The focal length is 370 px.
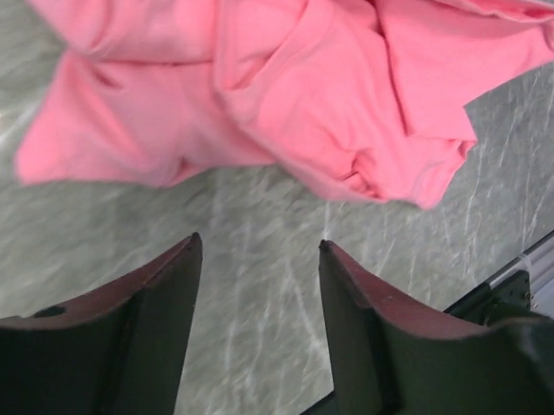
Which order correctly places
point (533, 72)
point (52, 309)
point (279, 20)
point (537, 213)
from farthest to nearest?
1. point (537, 213)
2. point (533, 72)
3. point (279, 20)
4. point (52, 309)

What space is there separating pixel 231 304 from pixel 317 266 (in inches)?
3.35

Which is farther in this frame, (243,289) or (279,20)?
(243,289)

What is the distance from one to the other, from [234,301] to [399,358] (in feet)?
0.806

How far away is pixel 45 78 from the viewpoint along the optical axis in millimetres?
211

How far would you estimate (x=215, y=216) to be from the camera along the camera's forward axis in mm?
277

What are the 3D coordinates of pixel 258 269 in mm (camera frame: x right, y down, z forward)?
(-15, 50, 302)

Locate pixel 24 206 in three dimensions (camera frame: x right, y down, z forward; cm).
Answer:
(-14.6, -0.1, 21.3)

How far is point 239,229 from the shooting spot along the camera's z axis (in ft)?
0.947

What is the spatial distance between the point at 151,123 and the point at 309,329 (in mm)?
225

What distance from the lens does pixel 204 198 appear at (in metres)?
0.271

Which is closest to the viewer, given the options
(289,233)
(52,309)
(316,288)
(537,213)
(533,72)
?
(52,309)

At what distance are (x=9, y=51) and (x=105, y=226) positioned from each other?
4.37 inches

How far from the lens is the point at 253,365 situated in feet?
1.013

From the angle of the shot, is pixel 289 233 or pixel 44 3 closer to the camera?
pixel 44 3

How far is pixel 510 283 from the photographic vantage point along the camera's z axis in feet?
1.655

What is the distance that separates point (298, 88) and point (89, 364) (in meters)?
0.244

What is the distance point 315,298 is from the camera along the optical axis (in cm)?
33.6

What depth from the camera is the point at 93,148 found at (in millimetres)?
214

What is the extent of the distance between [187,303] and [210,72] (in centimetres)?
15.5

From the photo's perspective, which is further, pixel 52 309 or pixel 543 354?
pixel 52 309

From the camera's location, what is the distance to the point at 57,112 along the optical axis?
0.204 m

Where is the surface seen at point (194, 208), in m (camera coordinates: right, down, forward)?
(-0.059, 0.001, 0.267)
